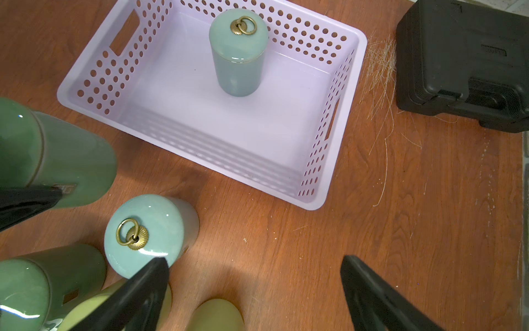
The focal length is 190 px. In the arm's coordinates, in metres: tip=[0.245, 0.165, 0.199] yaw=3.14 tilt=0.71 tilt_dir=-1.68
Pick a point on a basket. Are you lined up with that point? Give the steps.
Basket: at (242, 132)
Going straight down, the gripper lands at: (246, 232)
Offset right in the image ≈ -0.008 m
Offset up in the image ≈ 0.146 m
Image right, in the arm's axes = (cos(yaw), sin(yaw)) = (cos(3.14), sin(3.14)) = (-1.000, 0.002)
Image up, in the arm's axes = (-sin(yaw), cos(yaw)) = (-0.002, -1.000)
Move = offset right × image right + offset up × image up = -0.008 × (-1.000, 0.002) + 0.146 × (-0.002, -1.000) = (0.008, -0.146) m
Goal = tip + move = (0.245, 0.165) + (0.008, -0.146) = (0.253, 0.019) m
Distance to move = √(0.008² + (-0.146)²) = 0.146 m
Lined up (within 0.02 m)? 0.146 ≥ 0.02, so no
